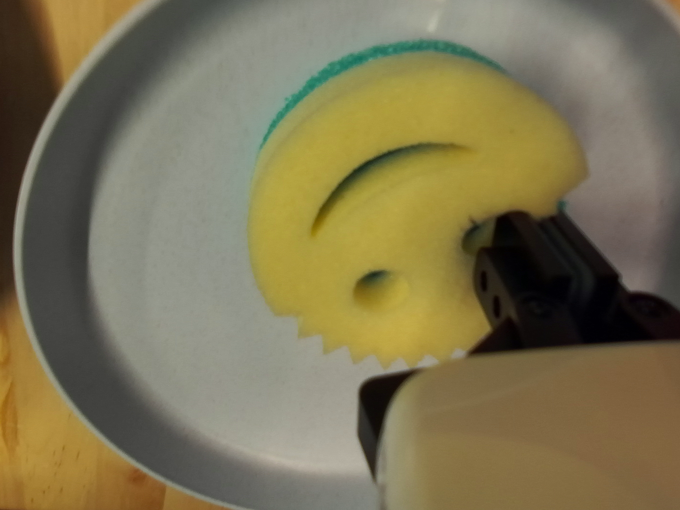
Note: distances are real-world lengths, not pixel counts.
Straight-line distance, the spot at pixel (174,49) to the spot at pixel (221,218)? 5.8 cm
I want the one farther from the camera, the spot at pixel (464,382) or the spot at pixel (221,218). The spot at pixel (221,218)
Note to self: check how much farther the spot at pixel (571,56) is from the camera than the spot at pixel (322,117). 3.2 cm
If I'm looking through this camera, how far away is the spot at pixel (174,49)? 14.6 cm
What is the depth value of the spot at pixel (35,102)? 15.5 cm
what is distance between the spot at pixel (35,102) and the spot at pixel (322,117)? 9.6 cm
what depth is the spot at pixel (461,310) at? 16.5 cm
